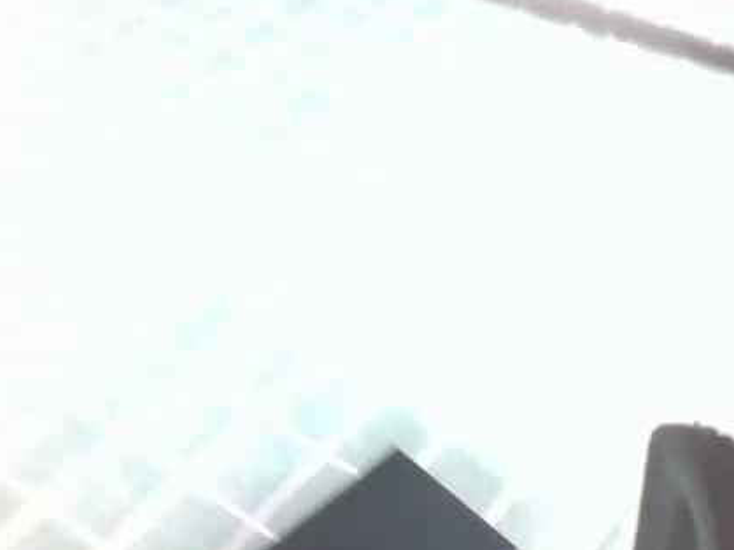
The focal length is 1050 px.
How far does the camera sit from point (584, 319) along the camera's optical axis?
531 mm

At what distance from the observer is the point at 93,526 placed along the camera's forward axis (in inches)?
17.79

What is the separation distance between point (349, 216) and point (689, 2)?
0.322 m

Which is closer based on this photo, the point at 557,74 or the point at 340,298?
the point at 340,298

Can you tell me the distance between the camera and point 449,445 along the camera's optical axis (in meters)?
0.477

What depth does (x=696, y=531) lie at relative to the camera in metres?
0.090

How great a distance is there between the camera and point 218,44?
0.736 m

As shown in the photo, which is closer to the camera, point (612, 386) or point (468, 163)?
point (612, 386)

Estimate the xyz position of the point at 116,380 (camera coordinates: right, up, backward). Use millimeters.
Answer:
(-122, -52, -511)

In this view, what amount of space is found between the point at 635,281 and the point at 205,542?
0.840 feet

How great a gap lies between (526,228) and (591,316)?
7.2 cm

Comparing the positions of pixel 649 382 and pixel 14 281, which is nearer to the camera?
pixel 649 382

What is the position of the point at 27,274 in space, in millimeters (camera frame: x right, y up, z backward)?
(-184, 0, -569)

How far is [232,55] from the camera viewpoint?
0.724m

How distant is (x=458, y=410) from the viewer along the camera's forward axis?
49.1 centimetres

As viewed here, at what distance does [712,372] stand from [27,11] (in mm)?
550

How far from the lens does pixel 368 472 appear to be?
0.413m

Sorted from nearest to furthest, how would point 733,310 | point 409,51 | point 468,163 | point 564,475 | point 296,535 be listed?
point 296,535, point 564,475, point 733,310, point 468,163, point 409,51

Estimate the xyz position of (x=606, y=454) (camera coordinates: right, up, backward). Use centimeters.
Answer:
(10.5, -7.9, -47.1)

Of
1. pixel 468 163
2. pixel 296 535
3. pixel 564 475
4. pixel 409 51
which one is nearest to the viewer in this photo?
pixel 296 535

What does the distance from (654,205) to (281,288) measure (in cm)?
21.2

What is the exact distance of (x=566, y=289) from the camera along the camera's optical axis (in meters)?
0.547

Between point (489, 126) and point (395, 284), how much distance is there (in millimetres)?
151
